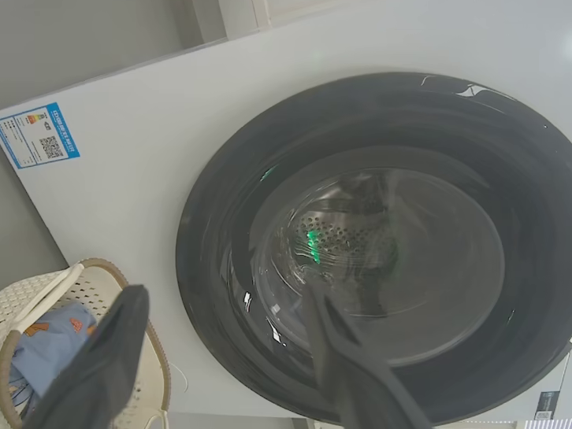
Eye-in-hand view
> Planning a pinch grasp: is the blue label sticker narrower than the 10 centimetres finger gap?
yes
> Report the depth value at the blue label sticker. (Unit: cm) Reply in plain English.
It's about 47.5 centimetres away.
